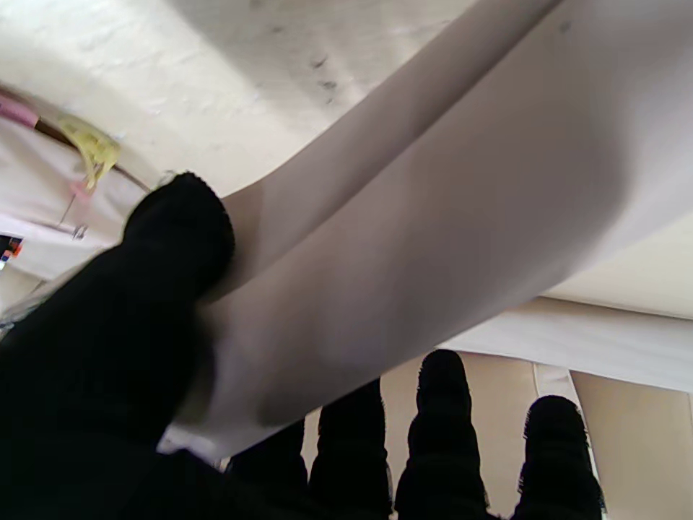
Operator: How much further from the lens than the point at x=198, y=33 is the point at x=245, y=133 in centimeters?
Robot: 8.2
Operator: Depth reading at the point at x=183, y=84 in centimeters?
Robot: 23.4
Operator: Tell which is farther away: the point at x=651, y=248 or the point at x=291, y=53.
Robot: point at x=651, y=248
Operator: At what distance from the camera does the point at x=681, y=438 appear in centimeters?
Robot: 31.6
